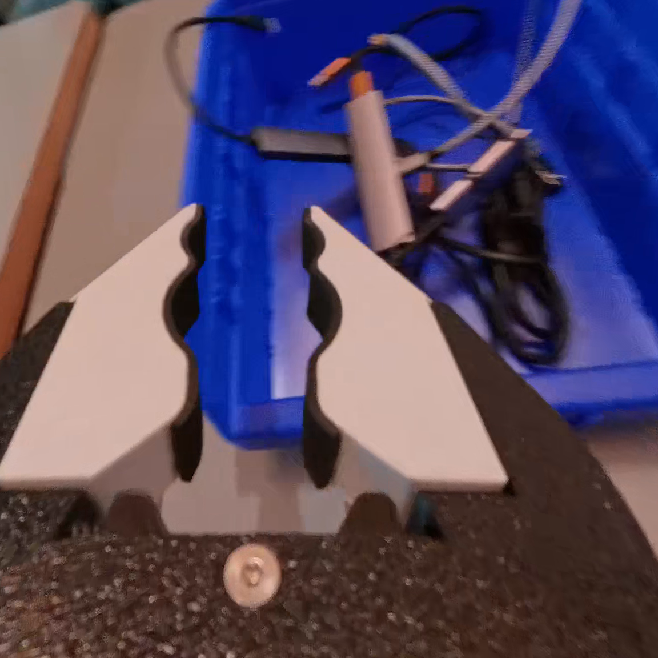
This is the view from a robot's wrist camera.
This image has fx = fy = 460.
[request] How far away from the viewer does the spot at pixel <649, 63> sit?
[reply] 21 cm
[request] Has the spot at pixel <258, 191> got more than 50 cm of space between it and the camera? Write 1 for yes and 0 for no.
[reply] 0
[request] How far are the spot at pixel <258, 191> and the spot at pixel <75, 259> from each other?
[reply] 15 cm
[request] Distance, the spot at pixel <146, 543> to the spot at pixel <599, 530>?
[reply] 6 cm
[request] Relative to the camera, is the spot at pixel <75, 259> nearer than the spot at pixel <146, 543>? Write 1 for yes and 0 for no.
[reply] 0
